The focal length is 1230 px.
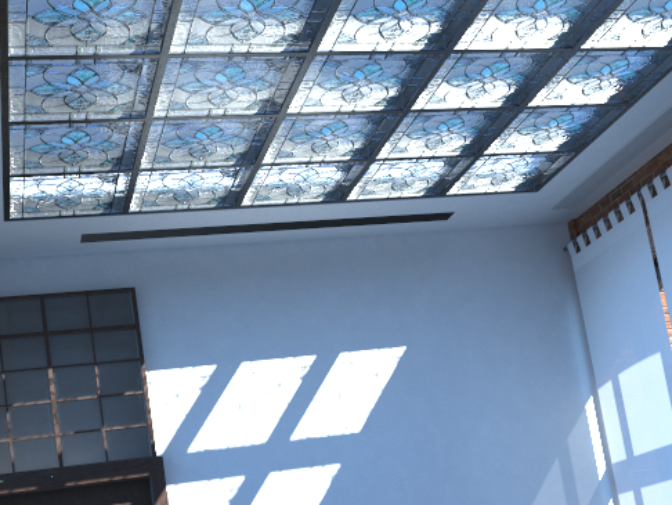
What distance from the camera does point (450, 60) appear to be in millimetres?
6926

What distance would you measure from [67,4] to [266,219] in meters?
3.44

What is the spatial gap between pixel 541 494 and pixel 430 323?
63.6 inches

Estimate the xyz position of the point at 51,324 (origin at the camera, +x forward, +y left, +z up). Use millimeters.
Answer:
(8919, 2039, -524)

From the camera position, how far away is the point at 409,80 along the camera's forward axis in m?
7.11

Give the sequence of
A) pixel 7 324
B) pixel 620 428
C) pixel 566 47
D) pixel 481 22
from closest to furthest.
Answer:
pixel 481 22 < pixel 566 47 < pixel 7 324 < pixel 620 428

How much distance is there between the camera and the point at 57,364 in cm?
884

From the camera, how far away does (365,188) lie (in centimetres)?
877

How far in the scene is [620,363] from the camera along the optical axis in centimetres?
939

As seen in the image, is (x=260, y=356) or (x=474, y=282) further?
(x=474, y=282)

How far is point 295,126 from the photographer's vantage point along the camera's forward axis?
24.6 ft

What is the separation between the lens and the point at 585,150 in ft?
28.3

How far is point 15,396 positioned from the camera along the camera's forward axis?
8.69 m

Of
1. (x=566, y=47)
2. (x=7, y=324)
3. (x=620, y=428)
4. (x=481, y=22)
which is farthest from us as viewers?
(x=620, y=428)

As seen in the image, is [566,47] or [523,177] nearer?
[566,47]

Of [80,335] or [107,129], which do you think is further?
[80,335]

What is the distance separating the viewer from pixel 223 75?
6698mm

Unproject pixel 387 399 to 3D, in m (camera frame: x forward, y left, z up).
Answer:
(9.42, -0.40, -1.13)

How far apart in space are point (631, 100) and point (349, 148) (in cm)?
183

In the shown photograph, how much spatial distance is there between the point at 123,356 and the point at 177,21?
353 centimetres

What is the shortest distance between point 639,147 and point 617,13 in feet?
7.26

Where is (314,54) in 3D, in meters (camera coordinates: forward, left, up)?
(6.60, 0.11, 1.03)

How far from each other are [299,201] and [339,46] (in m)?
2.37
